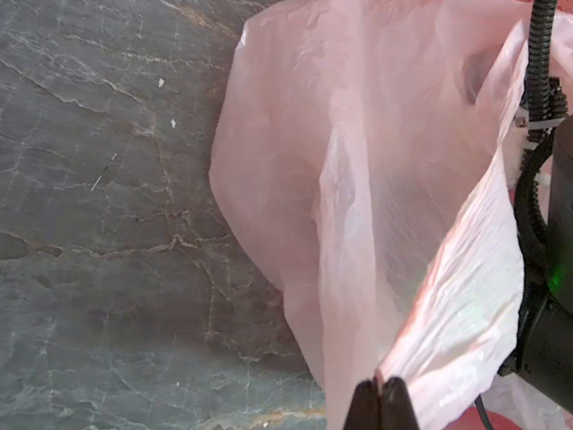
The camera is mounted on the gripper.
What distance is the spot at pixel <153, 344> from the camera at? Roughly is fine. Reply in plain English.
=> Roughly 10 inches from the viewpoint.
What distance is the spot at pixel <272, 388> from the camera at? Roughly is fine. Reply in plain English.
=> Roughly 11 inches from the viewpoint.
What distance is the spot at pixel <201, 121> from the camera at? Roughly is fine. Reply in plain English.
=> Roughly 12 inches from the viewpoint.
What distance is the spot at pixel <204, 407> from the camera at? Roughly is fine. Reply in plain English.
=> Roughly 10 inches from the viewpoint.
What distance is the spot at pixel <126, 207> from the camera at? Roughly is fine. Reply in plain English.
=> Roughly 11 inches from the viewpoint.
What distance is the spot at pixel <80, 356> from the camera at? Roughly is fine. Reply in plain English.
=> Roughly 10 inches from the viewpoint.
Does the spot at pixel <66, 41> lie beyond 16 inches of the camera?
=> Nope.
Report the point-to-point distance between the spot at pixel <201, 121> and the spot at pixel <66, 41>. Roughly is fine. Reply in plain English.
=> Just about 3 inches.
